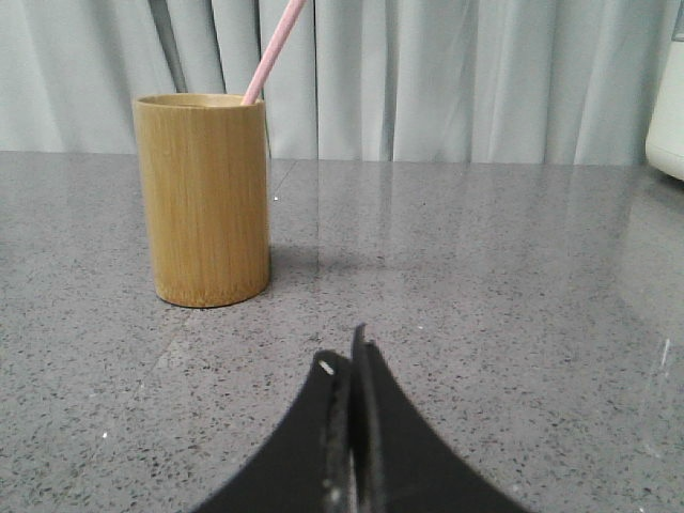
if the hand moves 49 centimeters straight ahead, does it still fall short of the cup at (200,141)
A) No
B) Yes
A)
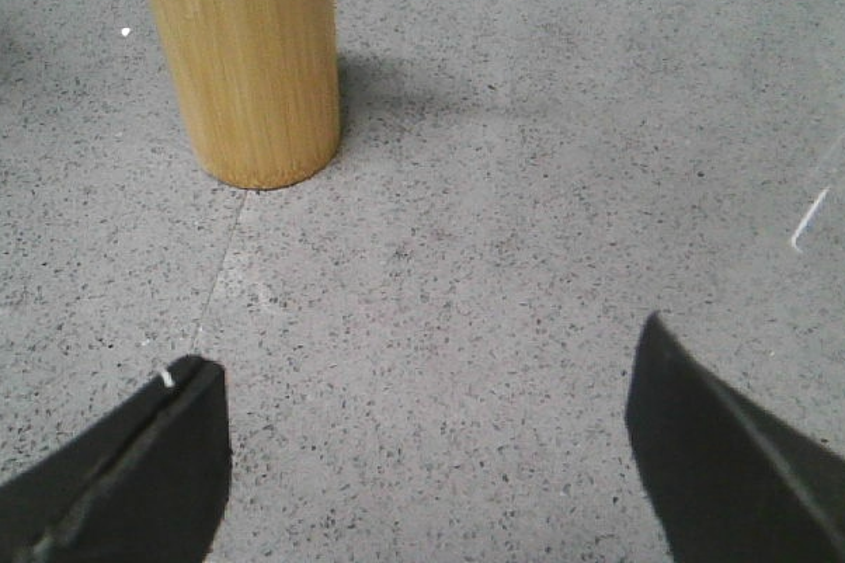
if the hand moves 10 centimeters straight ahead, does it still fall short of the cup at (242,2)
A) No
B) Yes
B)
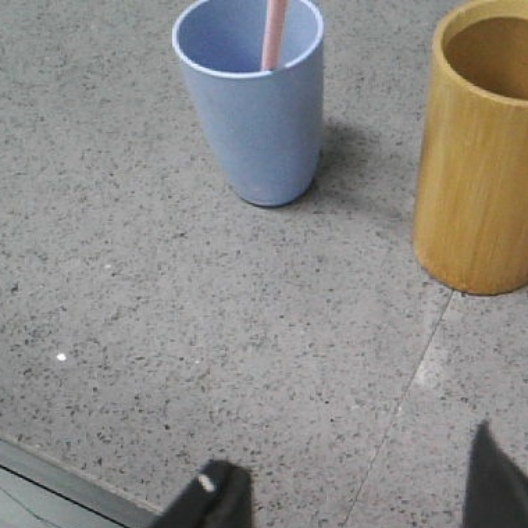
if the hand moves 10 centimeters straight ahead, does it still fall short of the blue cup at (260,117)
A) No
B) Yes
B)
